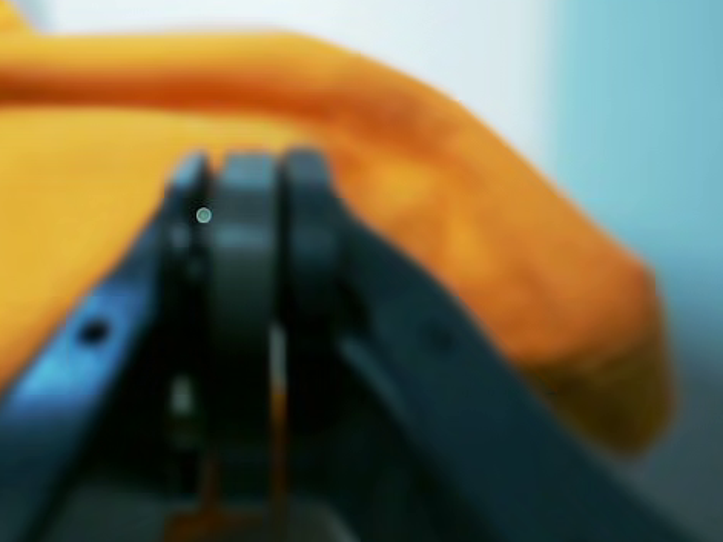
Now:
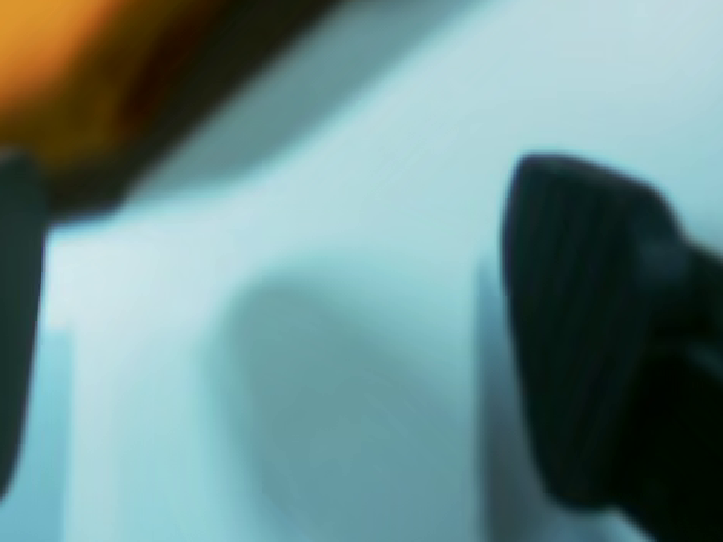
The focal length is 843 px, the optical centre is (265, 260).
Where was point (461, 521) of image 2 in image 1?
out of view
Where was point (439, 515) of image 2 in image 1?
out of view
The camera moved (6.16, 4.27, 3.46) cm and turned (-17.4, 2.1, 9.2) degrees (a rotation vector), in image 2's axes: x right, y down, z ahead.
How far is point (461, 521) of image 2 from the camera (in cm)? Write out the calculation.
In image 1: out of view, so can't triangulate
Estimated depth ~ 13.6 cm
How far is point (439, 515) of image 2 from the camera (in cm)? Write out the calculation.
In image 1: out of view, so can't triangulate
Estimated depth ~ 13.7 cm
